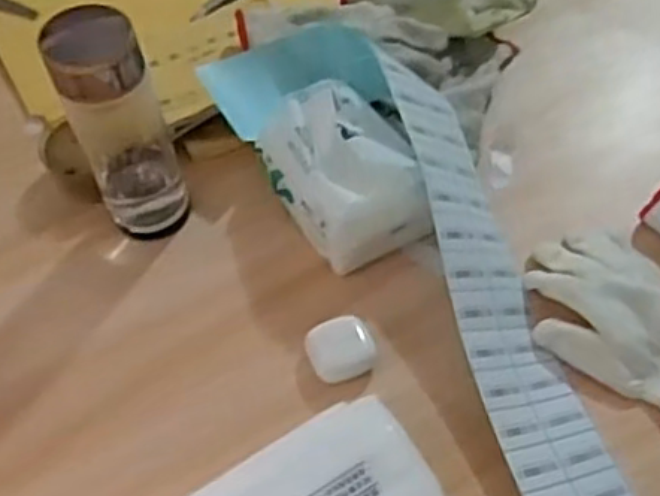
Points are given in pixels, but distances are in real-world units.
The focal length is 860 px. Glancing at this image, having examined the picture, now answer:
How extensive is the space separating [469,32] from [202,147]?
274 mm

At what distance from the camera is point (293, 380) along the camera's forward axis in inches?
25.59

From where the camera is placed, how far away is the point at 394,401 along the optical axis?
25.02 inches

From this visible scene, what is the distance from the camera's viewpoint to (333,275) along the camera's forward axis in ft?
2.295

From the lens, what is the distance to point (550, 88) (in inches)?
33.55

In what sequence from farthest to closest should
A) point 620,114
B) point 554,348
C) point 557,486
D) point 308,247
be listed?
point 620,114 > point 308,247 > point 554,348 > point 557,486

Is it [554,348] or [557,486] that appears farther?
[554,348]

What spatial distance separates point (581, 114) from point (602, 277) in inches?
9.21

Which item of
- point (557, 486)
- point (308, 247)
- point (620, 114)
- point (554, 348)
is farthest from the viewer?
point (620, 114)

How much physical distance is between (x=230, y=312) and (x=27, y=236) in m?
0.189

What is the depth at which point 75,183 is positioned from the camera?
743 mm

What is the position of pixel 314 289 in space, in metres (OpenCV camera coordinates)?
(-0.012, 0.034, 0.693)

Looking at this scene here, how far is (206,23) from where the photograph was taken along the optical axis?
857 mm

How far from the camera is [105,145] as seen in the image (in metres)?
0.661

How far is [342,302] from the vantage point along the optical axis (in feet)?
2.251

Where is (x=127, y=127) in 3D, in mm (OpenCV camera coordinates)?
(-148, -87, 660)

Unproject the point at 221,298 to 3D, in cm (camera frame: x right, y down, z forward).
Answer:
(-8.6, 4.1, 70.0)

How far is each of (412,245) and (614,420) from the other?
213 mm

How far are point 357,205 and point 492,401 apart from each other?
0.181 metres

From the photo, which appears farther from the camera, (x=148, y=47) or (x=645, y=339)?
(x=148, y=47)

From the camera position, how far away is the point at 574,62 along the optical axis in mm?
867

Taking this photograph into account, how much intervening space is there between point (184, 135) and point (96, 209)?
4.07 inches
